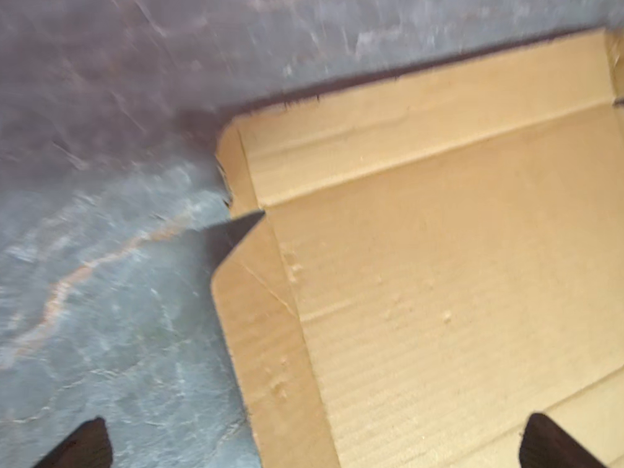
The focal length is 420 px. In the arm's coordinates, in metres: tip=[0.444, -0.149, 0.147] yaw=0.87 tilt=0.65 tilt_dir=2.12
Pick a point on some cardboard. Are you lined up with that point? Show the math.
Cardboard: pixel (490, 252)
Spot straight below the gripper: (256, 351)
Offset right in the picture ≈ 0.151 m
Offset up in the picture ≈ 0.046 m
Picture right, in the arm's axes = (cos(yaw), sin(yaw)) = (cos(0.87), sin(0.87)) = (0.645, 0.764)
Picture up, in the arm's axes = (-sin(yaw), cos(yaw)) = (-0.764, 0.645)
Move = offset right × picture right + offset up × picture up = 0.151 × (0.645, 0.764) + 0.046 × (-0.764, 0.645) = (0.062, 0.145) m
Target = tip + move = (0.444, -0.149) + (0.062, 0.145) = (0.506, -0.004) m
Length of the move = √(0.062² + 0.145²) = 0.158 m
Lined up (within 0.02 m)? 0.158 ≥ 0.02, so no
